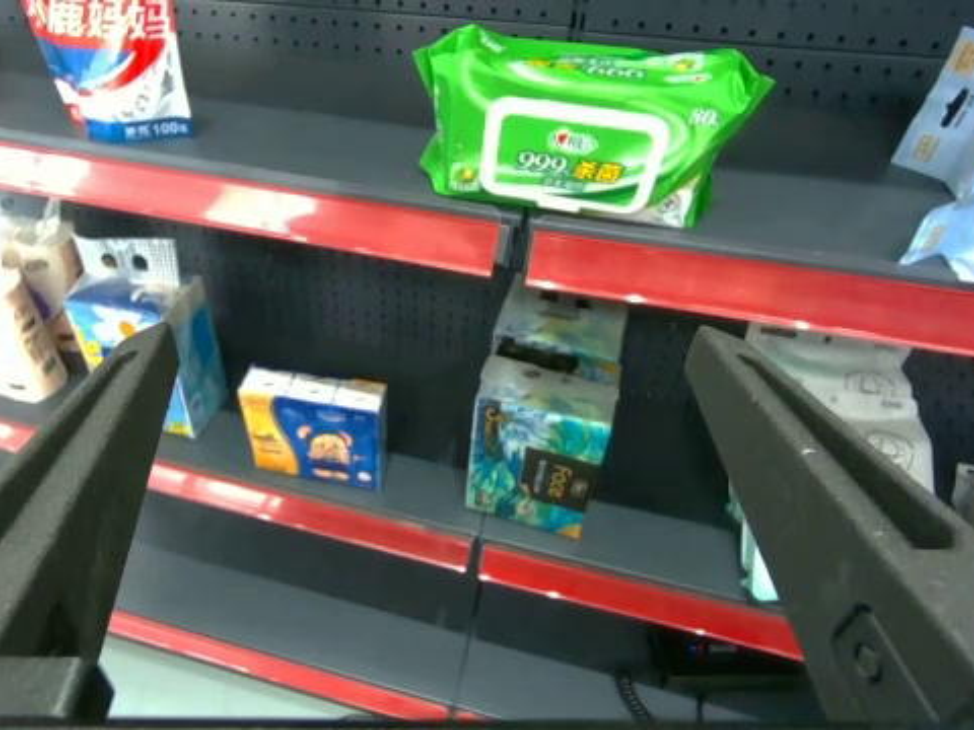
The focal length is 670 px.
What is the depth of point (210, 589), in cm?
103.8
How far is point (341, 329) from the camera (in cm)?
94.6
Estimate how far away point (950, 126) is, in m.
0.508
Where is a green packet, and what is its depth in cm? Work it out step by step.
Pixel: (587, 128)
Edges: (435, 112), (726, 140)
Apparent size = sqrt((726 - 435)^2 + (140 - 112)^2) = 292 px
Physical size: about 18.8 cm
Distance = focal length * physical size / apparent size = 670 * 18.8 / 292 = 43.1 cm
